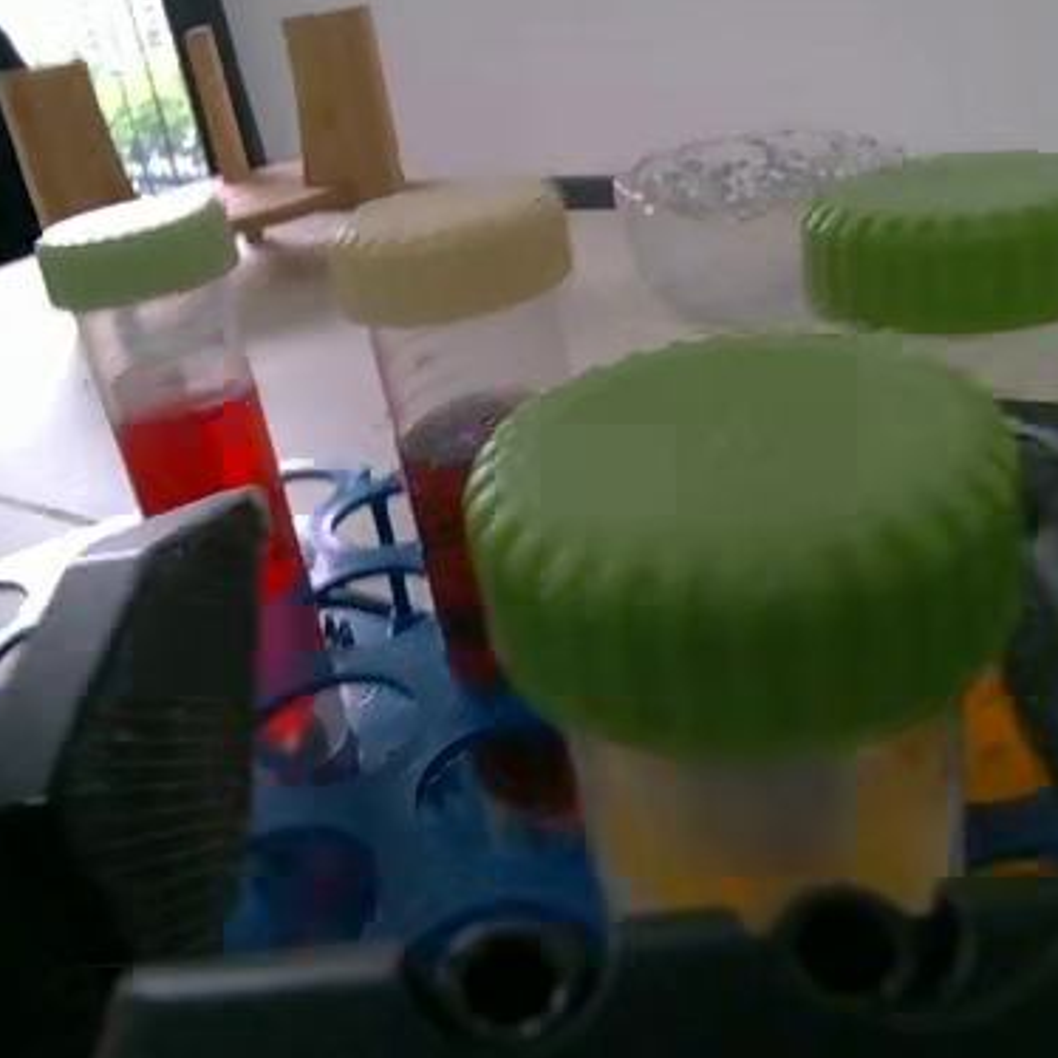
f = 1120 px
Does the green cap at pixel 751,541 stretch wider than 10 millimeters? Return a boolean.

True

Let me know the depth of the green cap at pixel 751,541. (Unit: millimeters) Tell me briefly.

Somewhere near 63 millimeters.

